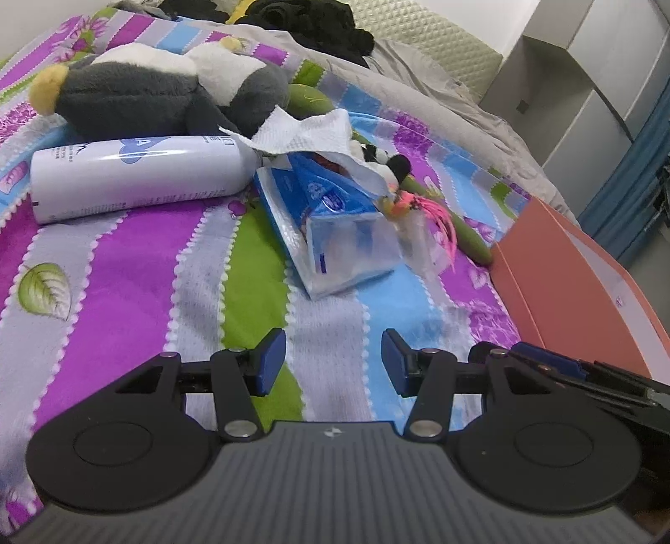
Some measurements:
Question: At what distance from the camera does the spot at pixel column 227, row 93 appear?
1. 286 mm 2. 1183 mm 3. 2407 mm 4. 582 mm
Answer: 1

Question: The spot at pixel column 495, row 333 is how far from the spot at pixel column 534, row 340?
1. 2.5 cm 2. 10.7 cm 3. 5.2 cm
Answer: 3

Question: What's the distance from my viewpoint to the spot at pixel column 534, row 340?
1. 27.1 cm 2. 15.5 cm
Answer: 1

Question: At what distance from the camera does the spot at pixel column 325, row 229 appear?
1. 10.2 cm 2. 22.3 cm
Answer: 2

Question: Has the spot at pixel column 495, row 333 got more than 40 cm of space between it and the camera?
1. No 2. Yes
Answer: 1

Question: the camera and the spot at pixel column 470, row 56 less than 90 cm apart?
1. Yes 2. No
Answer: 2

